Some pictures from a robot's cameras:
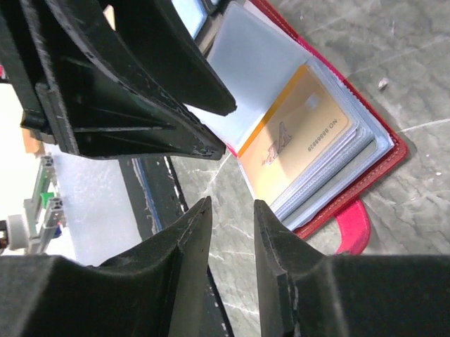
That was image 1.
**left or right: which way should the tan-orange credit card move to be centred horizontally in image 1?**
Left.

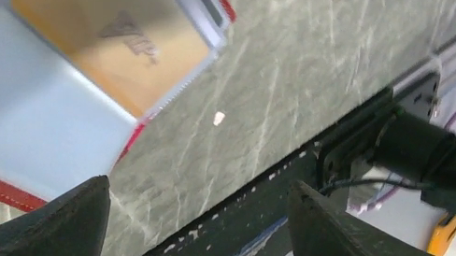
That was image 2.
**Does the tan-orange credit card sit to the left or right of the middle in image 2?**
Left.

